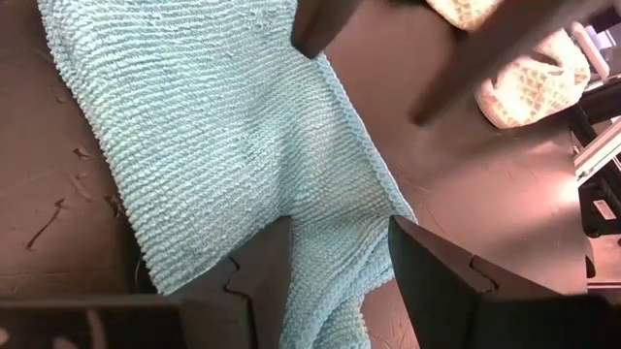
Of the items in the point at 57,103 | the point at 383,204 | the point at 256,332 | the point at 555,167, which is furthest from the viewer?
the point at 555,167

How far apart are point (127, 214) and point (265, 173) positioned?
4.6 cm

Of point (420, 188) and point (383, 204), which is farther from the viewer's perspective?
point (420, 188)

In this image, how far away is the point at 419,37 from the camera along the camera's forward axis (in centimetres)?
23.5

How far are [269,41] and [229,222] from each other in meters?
0.080

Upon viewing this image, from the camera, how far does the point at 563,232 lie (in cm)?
27.8

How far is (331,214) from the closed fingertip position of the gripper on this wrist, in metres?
0.013

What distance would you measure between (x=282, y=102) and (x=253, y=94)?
12mm

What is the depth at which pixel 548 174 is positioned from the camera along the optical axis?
302 millimetres

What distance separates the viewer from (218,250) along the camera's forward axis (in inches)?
3.97

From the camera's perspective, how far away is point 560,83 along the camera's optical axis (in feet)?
0.783

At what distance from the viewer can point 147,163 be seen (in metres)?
0.095

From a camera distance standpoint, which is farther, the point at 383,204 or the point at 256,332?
the point at 383,204

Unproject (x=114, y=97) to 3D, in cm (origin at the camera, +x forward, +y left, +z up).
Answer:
(9.4, 6.0, 2.4)

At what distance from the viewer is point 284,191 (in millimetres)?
119

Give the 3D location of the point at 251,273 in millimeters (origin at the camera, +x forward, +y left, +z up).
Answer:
(66, 13, -20)

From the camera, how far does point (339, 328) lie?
0.117 meters

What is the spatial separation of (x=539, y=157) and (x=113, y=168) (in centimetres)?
34.9

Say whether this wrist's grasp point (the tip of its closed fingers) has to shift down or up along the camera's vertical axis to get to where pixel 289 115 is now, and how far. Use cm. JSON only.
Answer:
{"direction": "up", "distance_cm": 4.4}

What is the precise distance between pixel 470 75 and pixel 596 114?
451 millimetres

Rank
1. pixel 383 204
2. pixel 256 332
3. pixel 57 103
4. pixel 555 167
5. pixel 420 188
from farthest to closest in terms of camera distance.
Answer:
pixel 555 167, pixel 420 188, pixel 383 204, pixel 57 103, pixel 256 332

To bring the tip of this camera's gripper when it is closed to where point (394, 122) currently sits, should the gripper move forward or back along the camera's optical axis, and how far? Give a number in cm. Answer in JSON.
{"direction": "forward", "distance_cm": 7.6}

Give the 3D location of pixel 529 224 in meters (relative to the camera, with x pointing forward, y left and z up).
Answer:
(0.247, -0.171, -0.037)

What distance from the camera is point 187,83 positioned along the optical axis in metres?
0.110

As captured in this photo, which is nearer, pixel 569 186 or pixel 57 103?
pixel 57 103

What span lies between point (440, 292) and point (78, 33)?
0.398 feet

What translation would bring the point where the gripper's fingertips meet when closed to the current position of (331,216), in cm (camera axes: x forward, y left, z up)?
(1.2, 0.3, 0.4)
